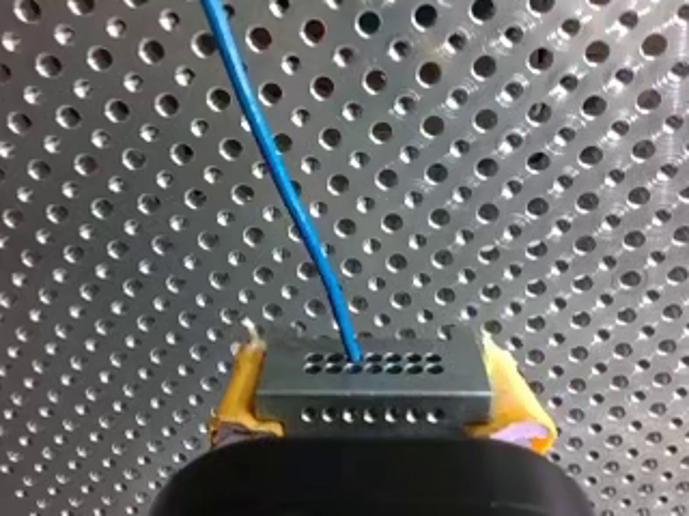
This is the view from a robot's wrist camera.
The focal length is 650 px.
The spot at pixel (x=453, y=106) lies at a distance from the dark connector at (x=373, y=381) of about 16.1 cm.
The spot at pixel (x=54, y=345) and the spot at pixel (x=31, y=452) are 8.0 cm apart.
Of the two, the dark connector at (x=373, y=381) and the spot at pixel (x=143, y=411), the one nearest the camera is the dark connector at (x=373, y=381).
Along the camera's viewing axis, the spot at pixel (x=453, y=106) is 24.8 cm out.
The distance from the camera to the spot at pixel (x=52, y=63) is 25.4 cm.
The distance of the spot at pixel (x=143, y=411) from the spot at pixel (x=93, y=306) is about 6.8 cm.
